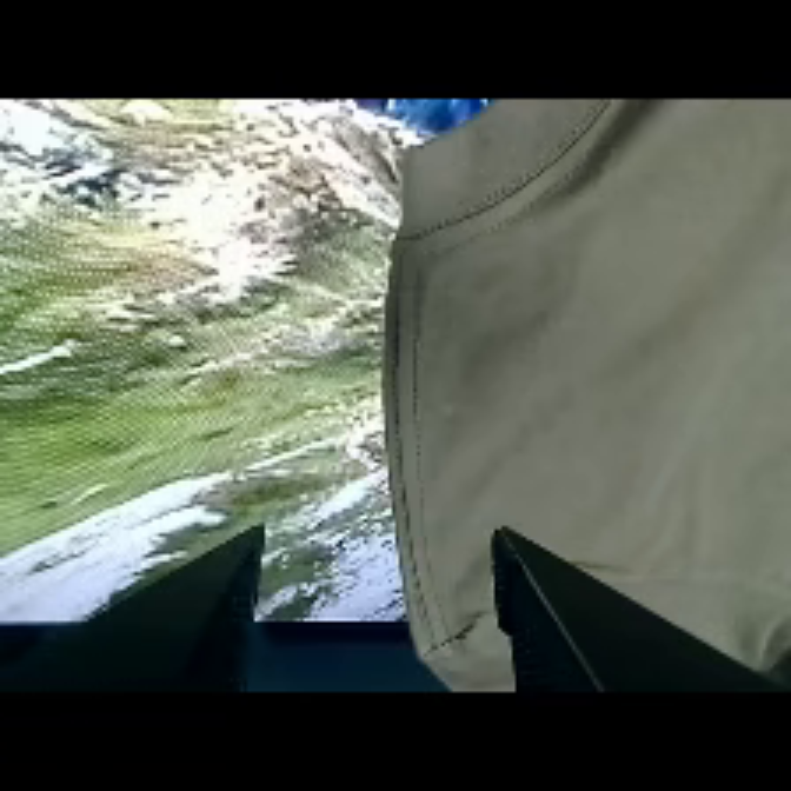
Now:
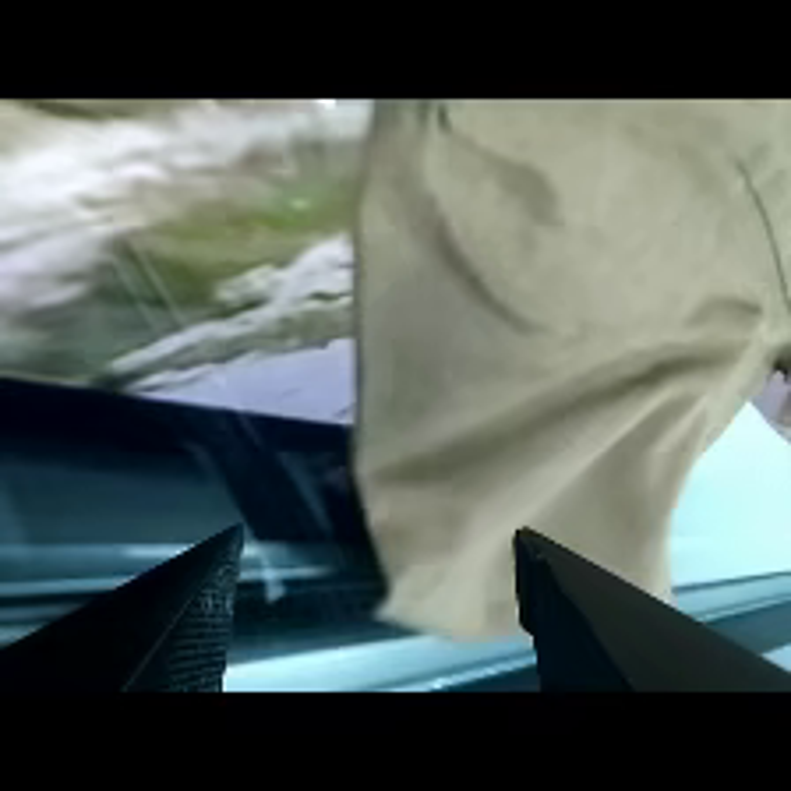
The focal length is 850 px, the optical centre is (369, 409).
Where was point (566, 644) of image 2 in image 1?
on the gripper
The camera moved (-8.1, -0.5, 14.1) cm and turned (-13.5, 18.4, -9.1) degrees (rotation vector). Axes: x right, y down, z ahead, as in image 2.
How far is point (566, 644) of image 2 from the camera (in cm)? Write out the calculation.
In image 1: it moves with the camera, so can't triangulate
Depth: about 9.3 cm
